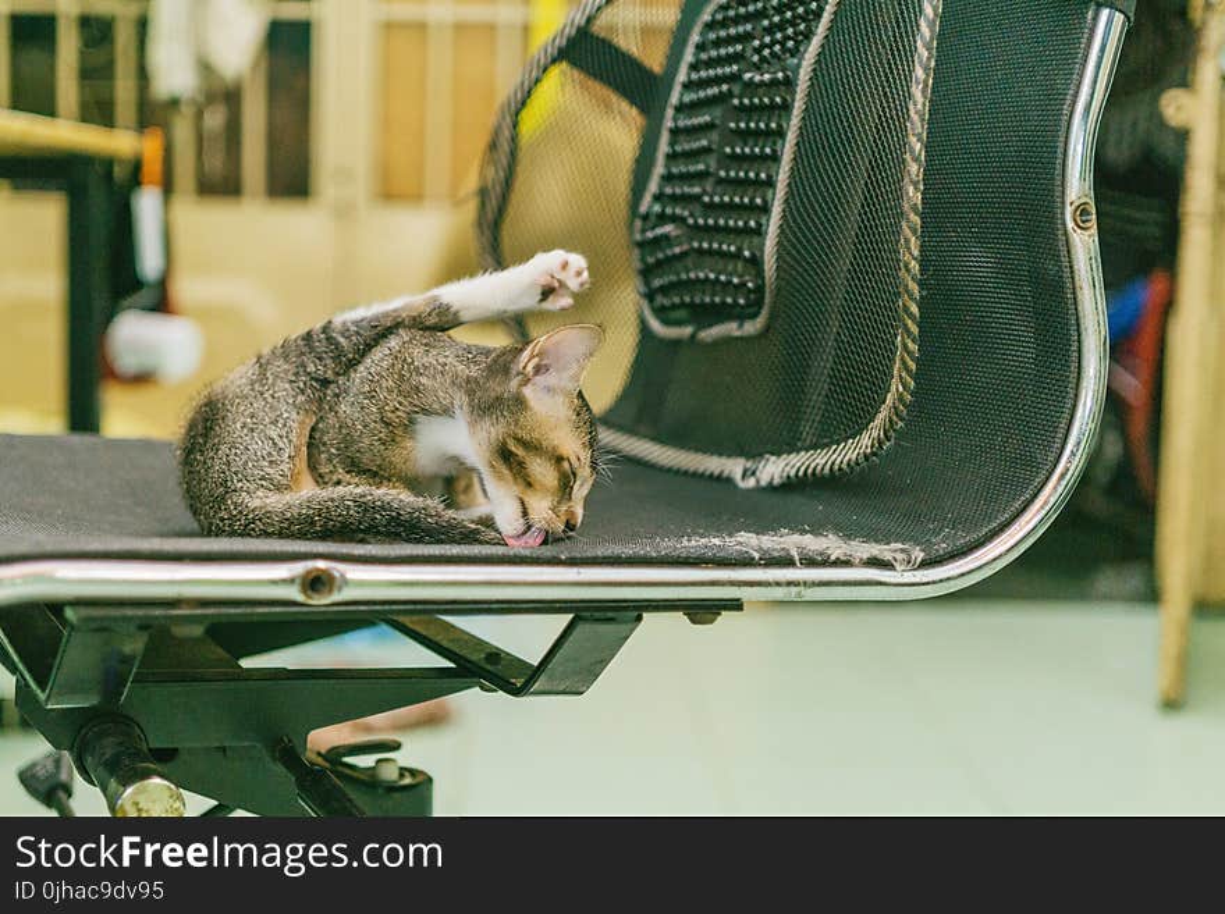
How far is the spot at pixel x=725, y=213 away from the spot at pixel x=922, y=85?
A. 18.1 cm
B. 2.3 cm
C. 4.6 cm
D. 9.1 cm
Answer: A. 18.1 cm
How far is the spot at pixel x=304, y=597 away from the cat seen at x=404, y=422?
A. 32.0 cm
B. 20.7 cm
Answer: B. 20.7 cm
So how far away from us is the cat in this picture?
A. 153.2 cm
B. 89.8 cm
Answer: B. 89.8 cm
